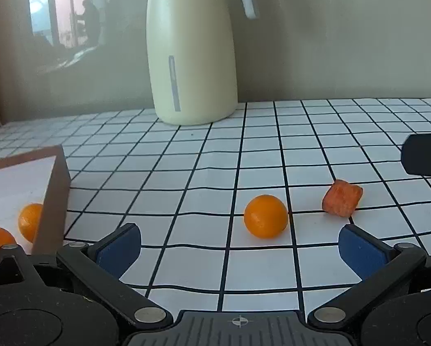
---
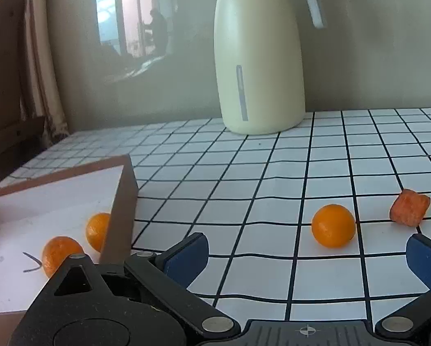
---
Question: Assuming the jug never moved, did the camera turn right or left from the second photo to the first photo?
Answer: right

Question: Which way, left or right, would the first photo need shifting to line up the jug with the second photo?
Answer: right

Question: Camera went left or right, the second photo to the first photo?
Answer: right

